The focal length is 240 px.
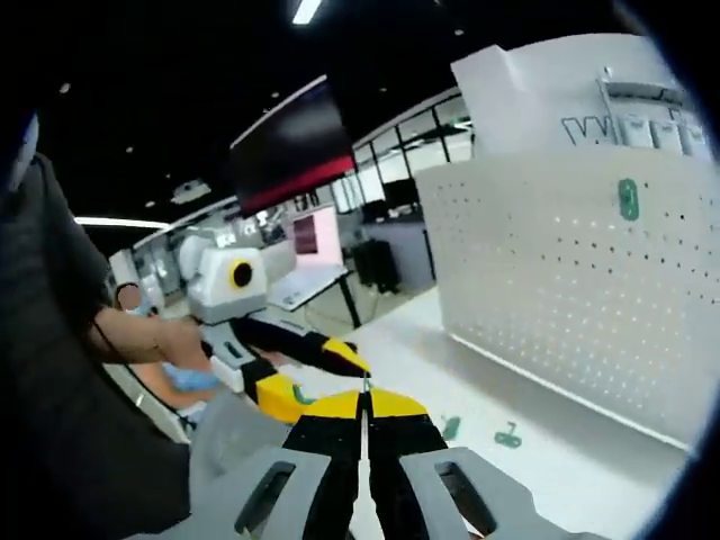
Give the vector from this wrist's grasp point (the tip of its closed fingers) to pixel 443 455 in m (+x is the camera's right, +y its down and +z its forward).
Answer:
(0.012, -0.005, -0.075)

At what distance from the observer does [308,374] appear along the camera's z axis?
0.54 meters

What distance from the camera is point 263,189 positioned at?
80.3cm

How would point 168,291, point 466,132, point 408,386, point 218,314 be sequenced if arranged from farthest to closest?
point 168,291 > point 466,132 > point 408,386 > point 218,314

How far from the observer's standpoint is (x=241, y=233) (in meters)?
4.81

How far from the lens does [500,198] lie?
28.5cm

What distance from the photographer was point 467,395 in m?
0.36

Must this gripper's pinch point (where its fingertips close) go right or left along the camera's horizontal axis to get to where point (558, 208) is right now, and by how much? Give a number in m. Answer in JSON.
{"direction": "right", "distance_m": 0.225}

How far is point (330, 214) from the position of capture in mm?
822

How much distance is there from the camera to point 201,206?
14.451 feet

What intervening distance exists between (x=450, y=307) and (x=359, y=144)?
5.47 metres

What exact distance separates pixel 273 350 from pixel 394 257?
2609 mm

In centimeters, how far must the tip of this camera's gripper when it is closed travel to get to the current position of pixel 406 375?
36.5

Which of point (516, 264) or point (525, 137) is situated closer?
point (516, 264)

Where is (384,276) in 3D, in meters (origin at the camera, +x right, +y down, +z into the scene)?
(0.234, -0.035, 2.838)

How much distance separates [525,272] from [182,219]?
20.405 feet

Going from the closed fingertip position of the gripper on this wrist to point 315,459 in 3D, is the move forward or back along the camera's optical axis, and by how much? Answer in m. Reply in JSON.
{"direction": "back", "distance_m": 0.076}

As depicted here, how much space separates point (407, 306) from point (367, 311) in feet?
6.18

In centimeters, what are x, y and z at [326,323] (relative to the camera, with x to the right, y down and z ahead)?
(-41.3, 48.6, 256.4)

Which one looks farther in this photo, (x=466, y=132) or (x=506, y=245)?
(x=466, y=132)

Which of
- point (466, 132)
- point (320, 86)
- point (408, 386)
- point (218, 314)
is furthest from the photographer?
point (466, 132)

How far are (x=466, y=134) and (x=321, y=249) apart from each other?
3.40 metres

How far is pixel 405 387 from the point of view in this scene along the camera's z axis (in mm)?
424

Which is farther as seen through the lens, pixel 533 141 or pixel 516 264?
pixel 533 141

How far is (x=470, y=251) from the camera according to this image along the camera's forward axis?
380 millimetres

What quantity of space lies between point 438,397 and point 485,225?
1.000 feet

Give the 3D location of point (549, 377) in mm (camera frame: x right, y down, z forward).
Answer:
(315, 168, 290)
